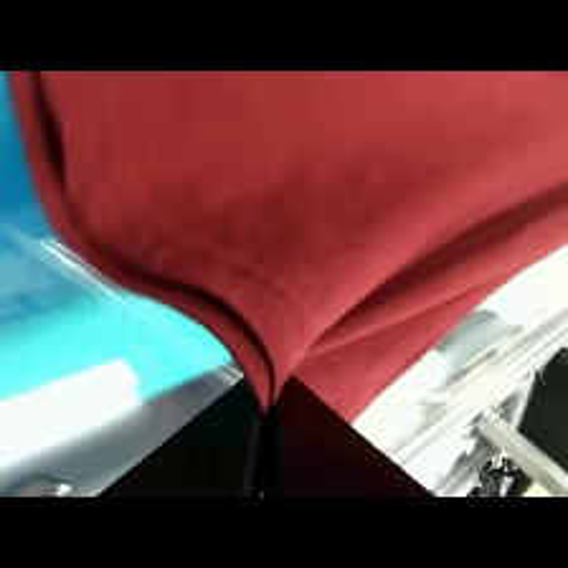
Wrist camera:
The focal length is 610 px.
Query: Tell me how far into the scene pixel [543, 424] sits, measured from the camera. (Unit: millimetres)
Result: 718
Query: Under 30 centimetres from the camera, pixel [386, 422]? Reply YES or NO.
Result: NO.
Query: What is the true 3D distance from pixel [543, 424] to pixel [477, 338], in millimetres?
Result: 227
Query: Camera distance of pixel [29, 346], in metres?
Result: 0.249
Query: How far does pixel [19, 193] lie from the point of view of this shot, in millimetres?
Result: 213
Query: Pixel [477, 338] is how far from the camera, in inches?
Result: 22.4
